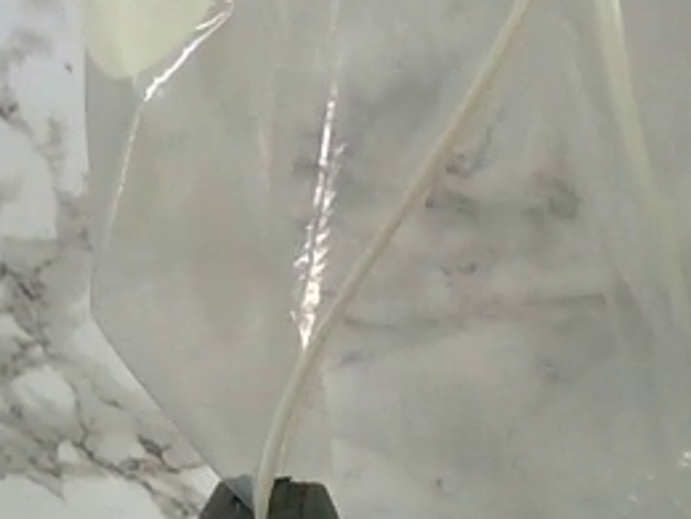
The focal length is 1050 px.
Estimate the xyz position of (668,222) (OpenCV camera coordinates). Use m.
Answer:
(0.076, -0.008, 0.250)

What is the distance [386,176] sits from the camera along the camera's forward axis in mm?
305

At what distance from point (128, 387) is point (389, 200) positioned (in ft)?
0.442

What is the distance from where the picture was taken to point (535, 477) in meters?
0.270

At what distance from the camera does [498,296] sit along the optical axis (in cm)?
27.9

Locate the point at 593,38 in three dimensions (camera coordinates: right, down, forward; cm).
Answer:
(6.1, -5.3, 26.4)

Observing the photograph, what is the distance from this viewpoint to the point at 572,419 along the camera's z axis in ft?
0.865

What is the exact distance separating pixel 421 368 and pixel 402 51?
0.089 metres

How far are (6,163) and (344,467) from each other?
0.212 metres

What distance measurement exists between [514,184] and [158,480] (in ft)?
0.572

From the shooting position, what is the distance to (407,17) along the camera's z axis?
301mm

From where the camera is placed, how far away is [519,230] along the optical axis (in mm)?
276

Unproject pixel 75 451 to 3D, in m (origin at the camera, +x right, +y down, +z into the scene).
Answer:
(-0.106, 0.075, 0.402)

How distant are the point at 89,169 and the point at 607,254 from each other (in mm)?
214

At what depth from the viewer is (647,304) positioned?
252mm

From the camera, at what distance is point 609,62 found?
0.257 m

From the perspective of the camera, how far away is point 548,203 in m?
0.270

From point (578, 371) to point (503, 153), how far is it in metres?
0.061
